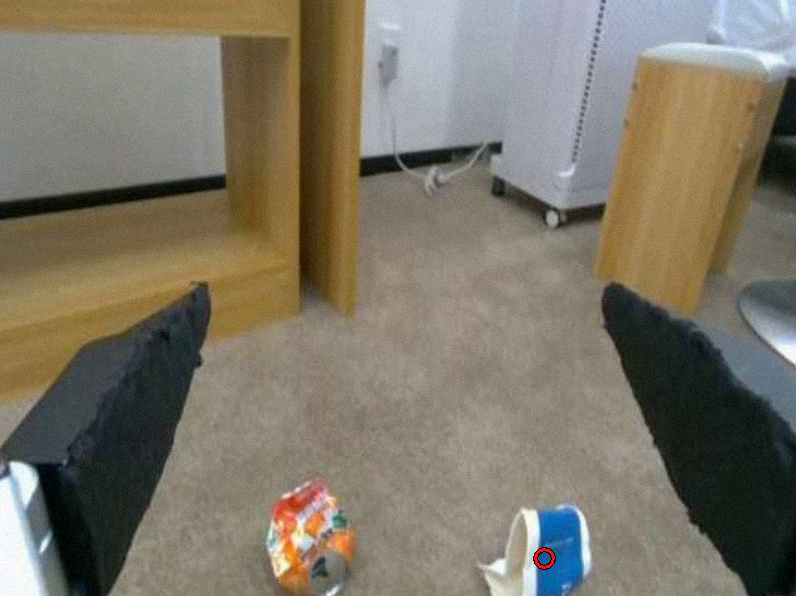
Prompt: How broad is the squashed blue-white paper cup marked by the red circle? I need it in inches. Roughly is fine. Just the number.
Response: 4

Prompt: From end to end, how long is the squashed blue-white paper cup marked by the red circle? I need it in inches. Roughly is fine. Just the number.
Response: 5

